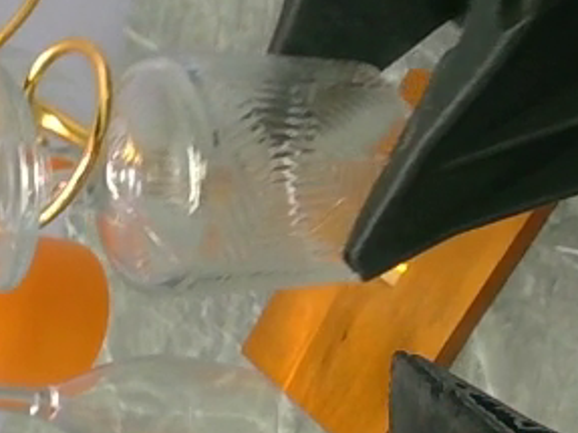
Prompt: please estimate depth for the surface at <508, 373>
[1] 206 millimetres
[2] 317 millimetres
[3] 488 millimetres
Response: [3] 488 millimetres

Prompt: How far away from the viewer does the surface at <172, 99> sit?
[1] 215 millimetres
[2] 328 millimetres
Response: [1] 215 millimetres

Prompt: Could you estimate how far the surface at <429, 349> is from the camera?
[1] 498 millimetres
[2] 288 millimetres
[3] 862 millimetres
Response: [1] 498 millimetres

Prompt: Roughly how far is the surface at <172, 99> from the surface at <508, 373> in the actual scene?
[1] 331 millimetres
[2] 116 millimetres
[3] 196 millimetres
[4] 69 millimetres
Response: [1] 331 millimetres

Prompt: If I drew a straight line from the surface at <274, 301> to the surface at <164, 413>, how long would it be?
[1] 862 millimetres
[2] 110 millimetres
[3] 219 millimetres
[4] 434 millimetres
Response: [3] 219 millimetres

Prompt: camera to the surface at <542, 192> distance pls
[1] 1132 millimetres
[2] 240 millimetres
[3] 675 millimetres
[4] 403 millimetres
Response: [2] 240 millimetres

